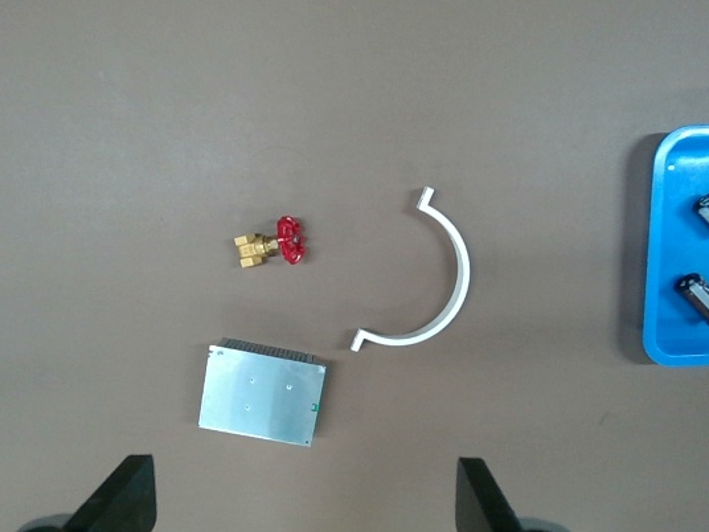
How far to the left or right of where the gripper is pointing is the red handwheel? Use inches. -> 1.6 inches to the left, approximately.
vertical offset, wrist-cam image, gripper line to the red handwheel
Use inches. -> Should be 3.3 inches up.
